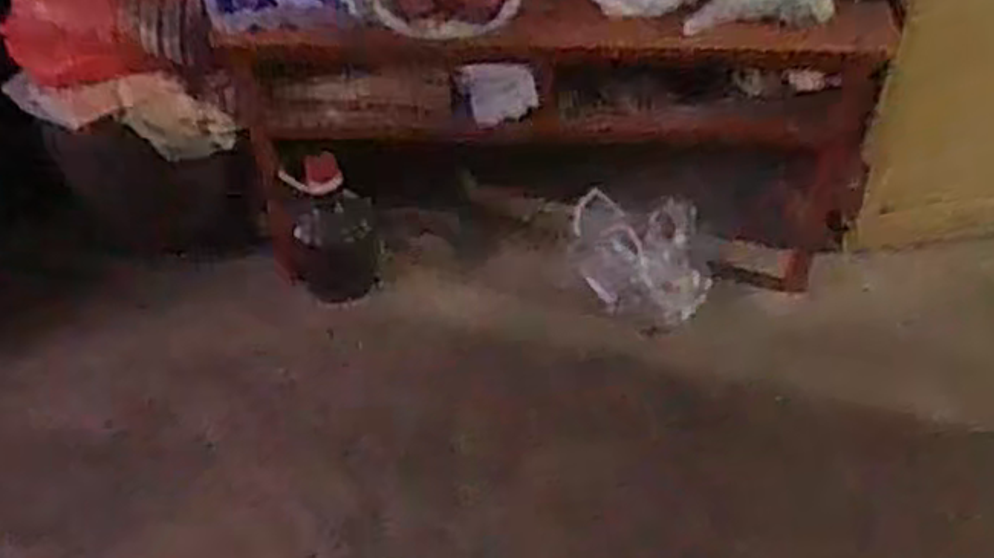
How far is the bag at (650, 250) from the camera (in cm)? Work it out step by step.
Opposite edges: (573, 259), (709, 259)
True size ≈ 24.0 cm
Apparent size = 709 - 573 = 136 px
Focal length ≈ 1040 px
Depth = focal length · true size / apparent size = 1040 · 24.0 / 136 = 183.5 cm
